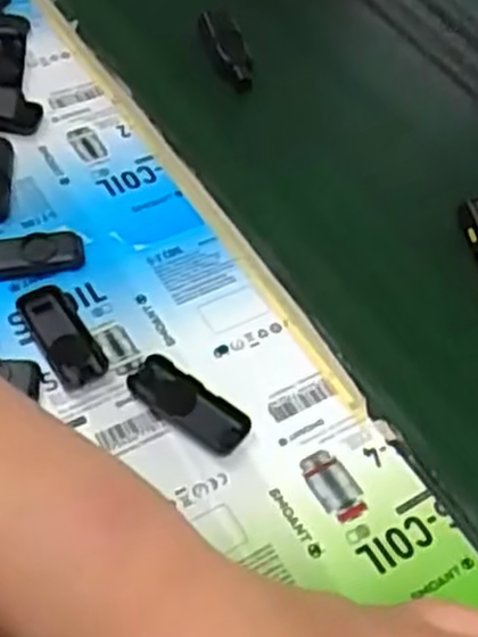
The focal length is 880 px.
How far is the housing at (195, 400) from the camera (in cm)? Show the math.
Edges: (136, 370), (240, 444)
True span ≈ 4.5 cm
Span in the image = sqrt((240 - 136)^2 + (444 - 370)^2) = 128 px
Distance = focal length * true span / span in the image = 880 * 4.5 / 128 = 30.9 cm
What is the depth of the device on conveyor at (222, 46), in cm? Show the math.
Edges: (209, 10), (245, 92)
True span ≈ 4.7 cm
Span in the image = sqrt((245 - 209)^2 + (92 - 10)^2) = 90 px
Distance = focal length * true span / span in the image = 880 * 4.7 / 90 = 46.0 cm
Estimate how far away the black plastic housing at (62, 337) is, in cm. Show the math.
Edges: (36, 288), (90, 382)
True span ≈ 4.0 cm
Span in the image = sqrt((90 - 36)^2 + (382 - 288)^2) = 108 px
Distance = focal length * true span / span in the image = 880 * 4.0 / 108 = 32.6 cm
